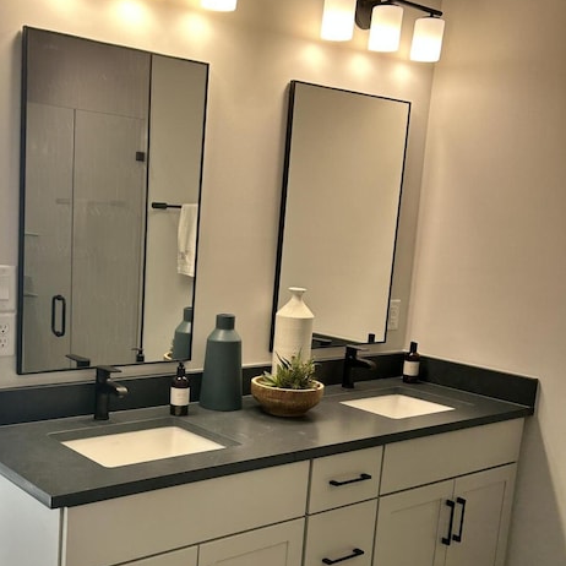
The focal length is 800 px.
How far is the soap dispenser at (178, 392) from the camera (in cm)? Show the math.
Edge pixels: (181, 362), (179, 416)
Real size ≈ 15.5 cm
Size in the image = sqrt((181 - 179)^2 + (416 - 362)^2) = 54 px
Depth = focal length * real size / size in the image = 800 * 15.5 / 54 = 229.6 cm
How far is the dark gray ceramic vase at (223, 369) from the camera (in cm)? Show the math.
Edge pixels: (222, 313), (221, 412)
Real size ≈ 29.2 cm
Size in the image = sqrt((222 - 221)^2 + (412 - 313)^2) = 99 px
Depth = focal length * real size / size in the image = 800 * 29.2 / 99 = 236.0 cm
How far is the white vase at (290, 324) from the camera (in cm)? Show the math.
Edge pixels: (296, 287), (291, 361)
Real size ≈ 23.1 cm
Size in the image = sqrt((296 - 291)^2 + (361 - 287)^2) = 74 px
Depth = focal length * real size / size in the image = 800 * 23.1 / 74 = 249.7 cm
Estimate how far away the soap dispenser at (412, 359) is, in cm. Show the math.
Edge pixels: (412, 341), (410, 383)
Real size ≈ 15.4 cm
Size in the image = sqrt((412 - 410)^2 + (383 - 341)^2) = 42 px
Depth = focal length * real size / size in the image = 800 * 15.4 / 42 = 293.3 cm
